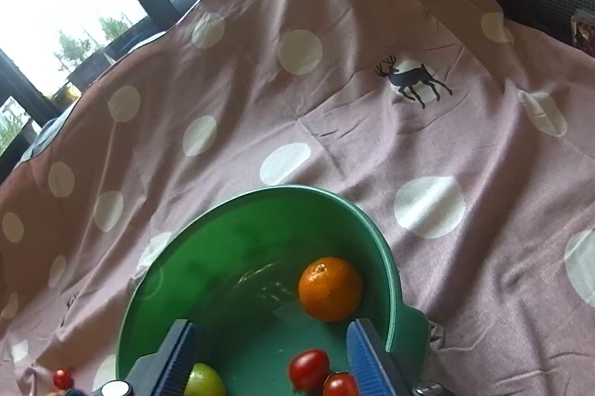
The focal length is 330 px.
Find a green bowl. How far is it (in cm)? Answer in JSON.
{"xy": [229, 273], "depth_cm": 29.6}
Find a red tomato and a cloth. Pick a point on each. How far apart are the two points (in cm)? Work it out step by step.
Red tomato: at (310, 367), depth ≈ 20.3 cm
Cloth: at (536, 203), depth ≈ 21.0 cm
Gap across the image ≈ 22.5 cm
Depth gap = 21.0 − 20.3 = 0.7 cm
Distance = √(gap across the image² + depth gap²) = √(22.5² + 0.7²) = 22.5 cm
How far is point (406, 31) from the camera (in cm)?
34.8
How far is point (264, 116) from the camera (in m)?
0.449
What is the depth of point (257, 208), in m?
0.256
